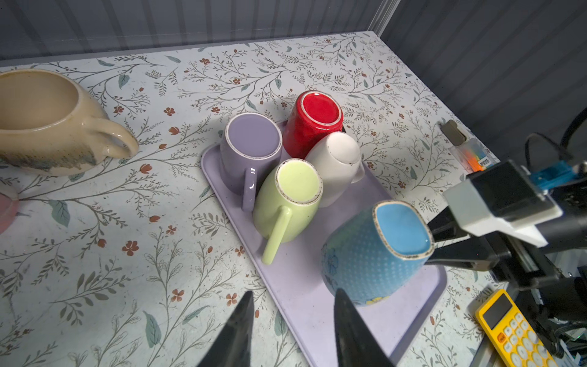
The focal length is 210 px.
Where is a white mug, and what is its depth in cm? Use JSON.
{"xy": [335, 154], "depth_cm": 26.9}
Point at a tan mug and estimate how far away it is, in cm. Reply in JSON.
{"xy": [58, 131], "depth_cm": 20.8}
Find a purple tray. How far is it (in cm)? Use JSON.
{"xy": [394, 319], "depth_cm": 29.7}
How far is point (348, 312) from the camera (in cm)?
7.8
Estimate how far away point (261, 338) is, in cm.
24.6
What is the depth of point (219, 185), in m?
0.312
